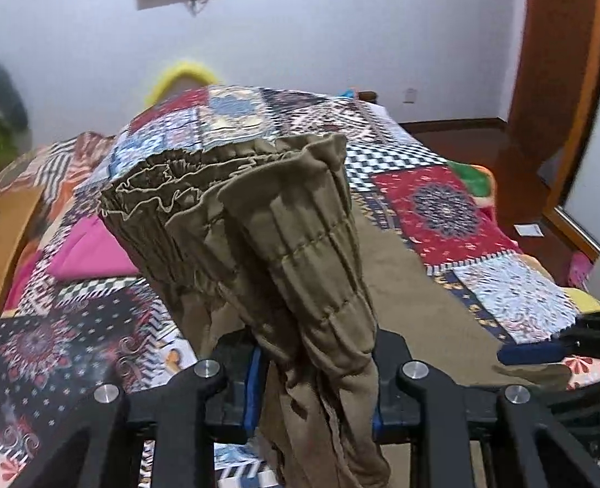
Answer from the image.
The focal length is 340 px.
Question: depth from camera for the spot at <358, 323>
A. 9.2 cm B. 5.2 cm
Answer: A

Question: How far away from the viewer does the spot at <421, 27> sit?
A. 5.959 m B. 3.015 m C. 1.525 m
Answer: C

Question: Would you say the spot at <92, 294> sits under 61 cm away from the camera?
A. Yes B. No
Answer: A

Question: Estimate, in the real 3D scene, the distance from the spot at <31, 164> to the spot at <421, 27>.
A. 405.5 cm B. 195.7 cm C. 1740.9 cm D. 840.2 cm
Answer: B

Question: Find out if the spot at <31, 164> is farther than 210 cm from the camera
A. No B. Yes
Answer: A

